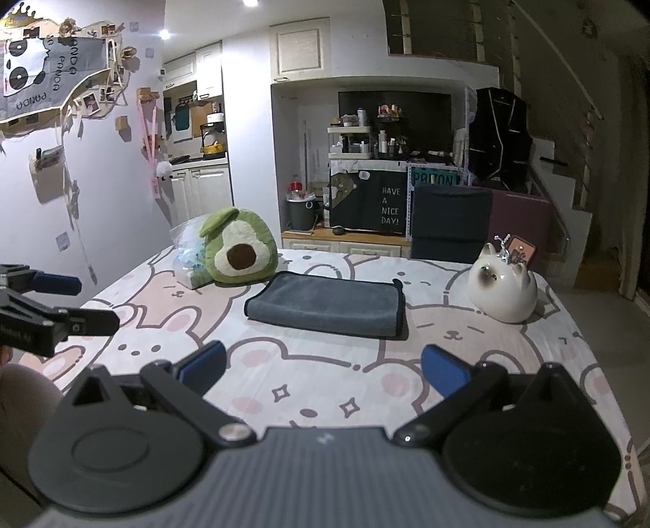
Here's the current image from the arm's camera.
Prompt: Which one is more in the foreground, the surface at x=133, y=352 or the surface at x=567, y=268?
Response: The surface at x=133, y=352, I think.

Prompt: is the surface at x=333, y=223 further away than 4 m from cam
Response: No.

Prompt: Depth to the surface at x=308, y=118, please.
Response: Somewhere near 2.45 m.

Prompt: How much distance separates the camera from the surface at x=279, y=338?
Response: About 0.53 m from the camera.

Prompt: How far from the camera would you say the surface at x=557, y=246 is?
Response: 1.89 m, roughly.

